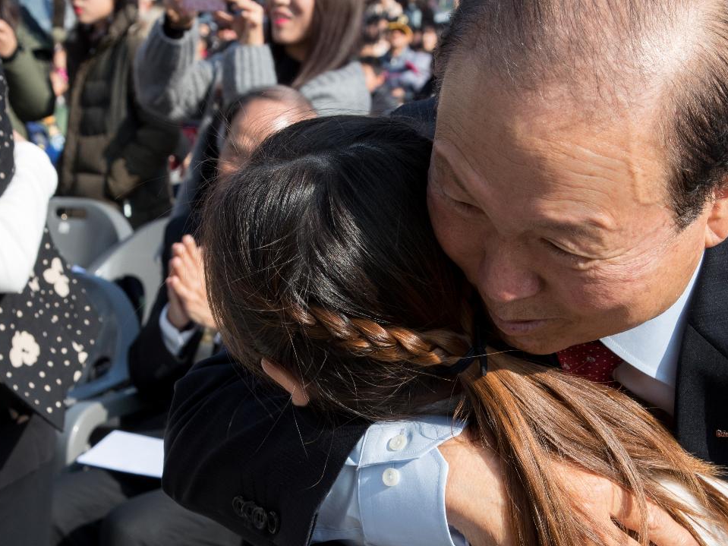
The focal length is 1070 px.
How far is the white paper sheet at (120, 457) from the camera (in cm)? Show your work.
Edges: (78, 456), (162, 472)
Physical size ≈ 24.6 cm
Size in pixels = sqrt((162 - 78)^2 + (472 - 456)^2) = 86 px
Distance = focal length * physical size / size in pixels = 1070 * 24.6 / 86 = 306.1 cm
